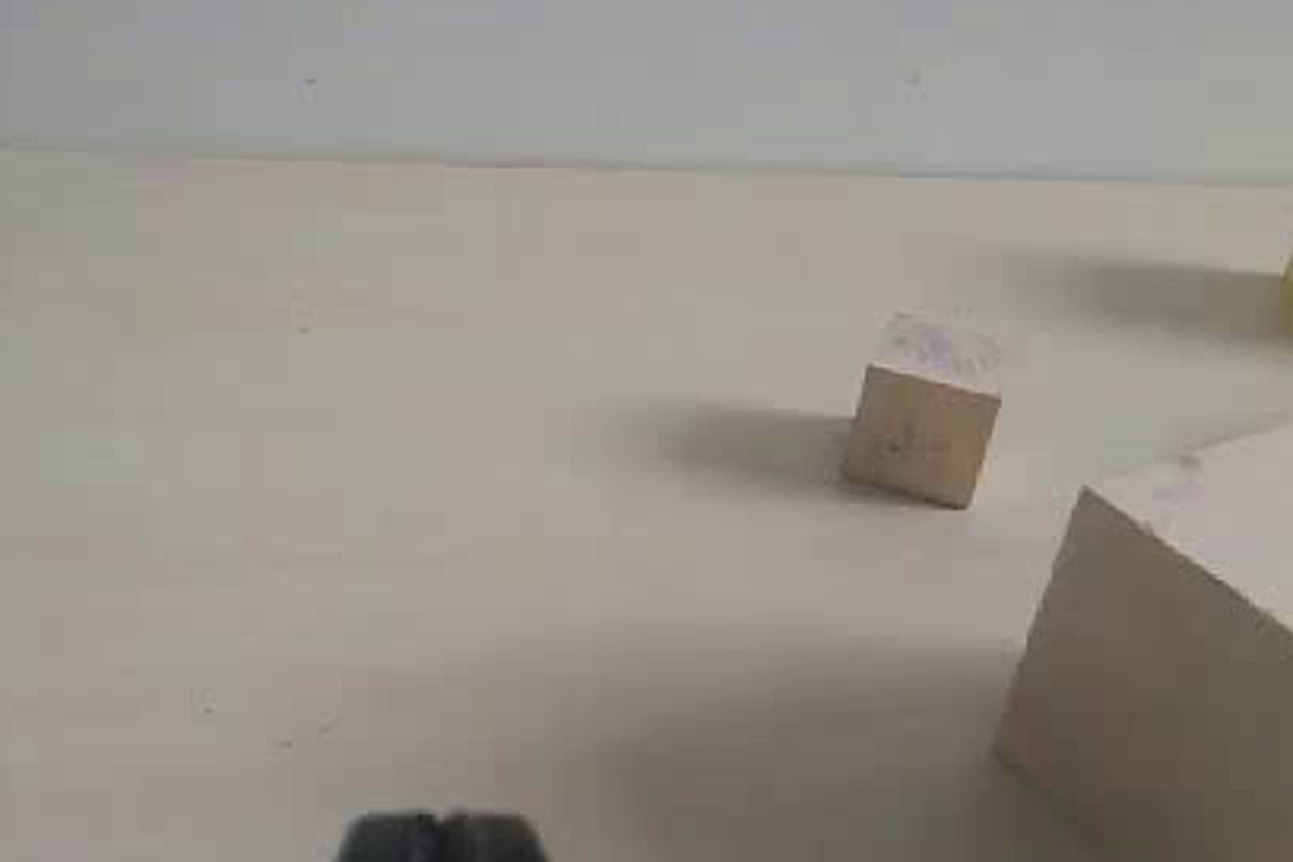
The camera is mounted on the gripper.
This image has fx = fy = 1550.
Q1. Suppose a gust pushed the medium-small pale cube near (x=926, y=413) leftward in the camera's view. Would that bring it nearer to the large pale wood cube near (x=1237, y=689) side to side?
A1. no

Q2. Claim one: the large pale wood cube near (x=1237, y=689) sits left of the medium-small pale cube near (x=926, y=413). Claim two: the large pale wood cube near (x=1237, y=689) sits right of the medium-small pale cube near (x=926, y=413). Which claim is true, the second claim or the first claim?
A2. the second claim

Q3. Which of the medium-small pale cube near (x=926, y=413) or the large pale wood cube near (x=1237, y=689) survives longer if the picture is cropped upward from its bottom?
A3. the medium-small pale cube

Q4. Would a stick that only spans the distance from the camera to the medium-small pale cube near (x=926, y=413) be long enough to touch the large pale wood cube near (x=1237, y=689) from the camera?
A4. yes

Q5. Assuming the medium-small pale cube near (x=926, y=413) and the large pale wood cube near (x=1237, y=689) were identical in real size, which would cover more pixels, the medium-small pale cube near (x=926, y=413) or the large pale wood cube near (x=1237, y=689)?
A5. the large pale wood cube

